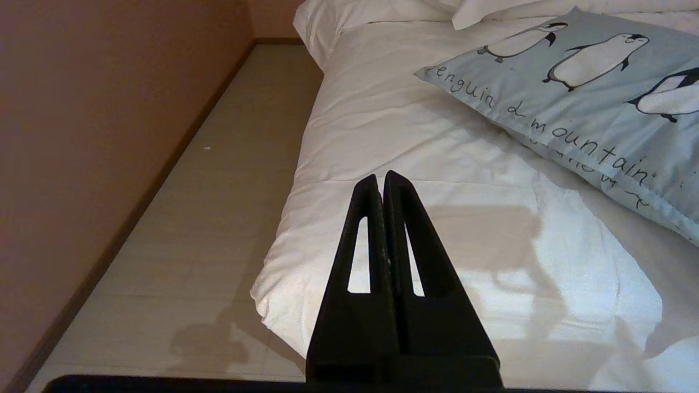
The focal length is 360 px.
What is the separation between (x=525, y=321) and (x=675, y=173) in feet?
0.738

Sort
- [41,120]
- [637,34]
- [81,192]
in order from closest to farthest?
[637,34]
[41,120]
[81,192]

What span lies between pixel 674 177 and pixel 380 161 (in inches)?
13.76

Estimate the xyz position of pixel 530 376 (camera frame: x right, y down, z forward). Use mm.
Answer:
(203, 197, 395)

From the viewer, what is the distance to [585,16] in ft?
1.783

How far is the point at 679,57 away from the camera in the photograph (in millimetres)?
428

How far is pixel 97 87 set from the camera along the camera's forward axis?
1.066 metres

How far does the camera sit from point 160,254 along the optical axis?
1175mm

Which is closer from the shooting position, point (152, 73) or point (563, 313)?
point (563, 313)

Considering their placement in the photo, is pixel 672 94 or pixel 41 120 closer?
pixel 672 94

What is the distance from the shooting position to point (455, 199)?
0.485 meters

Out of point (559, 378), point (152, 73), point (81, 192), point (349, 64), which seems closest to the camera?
point (559, 378)

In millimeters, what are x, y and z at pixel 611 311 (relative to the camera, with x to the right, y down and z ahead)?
(293, 124, 393)

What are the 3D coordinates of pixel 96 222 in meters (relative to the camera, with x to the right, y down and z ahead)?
(-0.788, 0.068, 1.088)

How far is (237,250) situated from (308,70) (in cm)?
127.7

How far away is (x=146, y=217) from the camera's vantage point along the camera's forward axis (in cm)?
128.5

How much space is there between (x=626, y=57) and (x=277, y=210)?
1078mm

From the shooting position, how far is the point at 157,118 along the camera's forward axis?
1365 millimetres

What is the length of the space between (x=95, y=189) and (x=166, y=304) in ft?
1.369

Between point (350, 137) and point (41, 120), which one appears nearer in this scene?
point (350, 137)

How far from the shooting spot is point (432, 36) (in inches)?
36.13

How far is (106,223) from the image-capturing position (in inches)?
44.42

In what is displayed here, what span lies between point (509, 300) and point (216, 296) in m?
0.902
